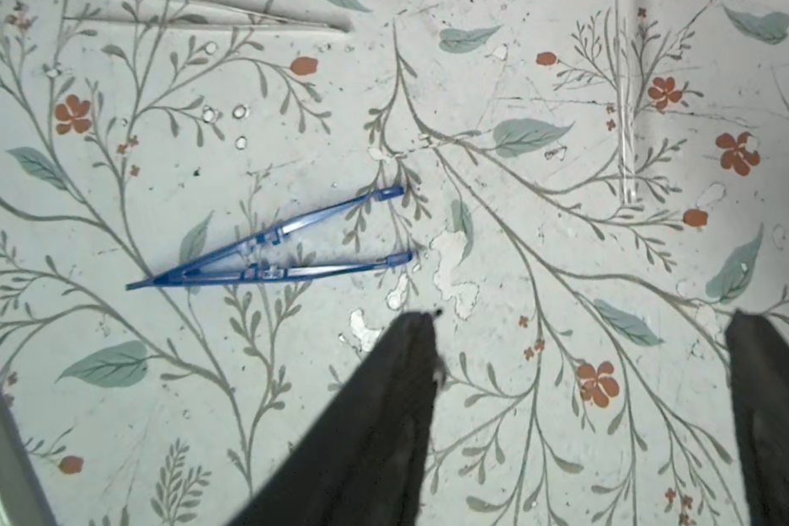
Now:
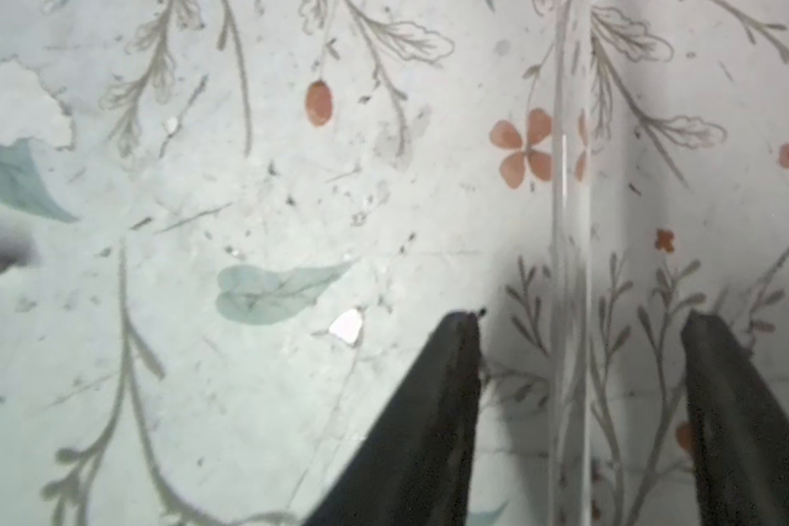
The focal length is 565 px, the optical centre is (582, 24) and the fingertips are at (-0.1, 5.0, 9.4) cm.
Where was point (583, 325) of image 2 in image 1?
[607, 48]
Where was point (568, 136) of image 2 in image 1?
out of view
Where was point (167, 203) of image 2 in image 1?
[413, 3]
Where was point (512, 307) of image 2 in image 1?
[574, 42]
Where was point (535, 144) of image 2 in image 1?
out of view
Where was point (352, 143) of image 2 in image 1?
out of view
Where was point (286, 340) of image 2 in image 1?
[472, 59]
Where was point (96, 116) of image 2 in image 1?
out of view
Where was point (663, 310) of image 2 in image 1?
[641, 41]
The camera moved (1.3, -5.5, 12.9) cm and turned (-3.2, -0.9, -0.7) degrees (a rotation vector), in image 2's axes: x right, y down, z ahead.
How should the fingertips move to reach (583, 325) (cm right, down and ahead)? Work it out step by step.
In image 1: (607, 48)
Lens distortion: small
With the camera's turn undone = (607, 48) rotated by (3.2, 0.9, 0.7) degrees = (616, 17)
Shift in y = 17 - 325 = -308 px
Pixels from centre = 17 - 24 = -7 px
Depth = (focal length * move down - pixels from centre * move ahead) / shift = (565 * (-5.5) - (-7) * 12.9) / (-308) = (-3107.5 - (-90.3)) / (-308) = -3017.2 / (-308) = 9.8 cm
Right of the camera ≈ 0.0 cm
Down from the camera ≈ 4.9 cm
Offset = (right, down, depth) - fingertips = (0.0, 4.9, 9.8) - (-0.1, 5.0, 9.4) = (0.1, -0.1, 0.4) cm
Is that point where the fingertips would close? yes
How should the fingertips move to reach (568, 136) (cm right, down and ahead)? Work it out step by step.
In image 1: out of view, so can't triangulate
Estimated depth ≈ 10.9 cm
Right of the camera ≈ -0.3 cm
Down from the camera ≈ 2.0 cm
Offset = (right, down, depth) - fingertips = (-0.3, 2.0, 10.9) - (-0.1, 5.0, 9.4) = (-0.2, -3.0, 1.5) cm
Is that point where the fingertips would close? no
